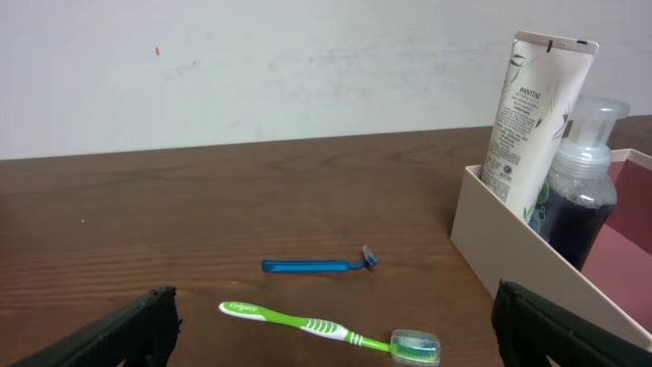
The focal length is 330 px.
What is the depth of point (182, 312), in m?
0.296
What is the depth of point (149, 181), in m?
0.501
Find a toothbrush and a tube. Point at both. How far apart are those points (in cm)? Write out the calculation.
Toothbrush: at (413, 347), depth ≈ 24.7 cm
Tube: at (551, 60), depth ≈ 23.5 cm
Difference in the image plane ≈ 23.2 cm
Depth difference = 24.7 - 23.5 = 1.2 cm
Straight-line distance = sqrt(difference in the image plane^2 + depth difference^2) = sqrt(23.2^2 + 1.2^2) = 23.2 cm
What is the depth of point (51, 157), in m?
0.582
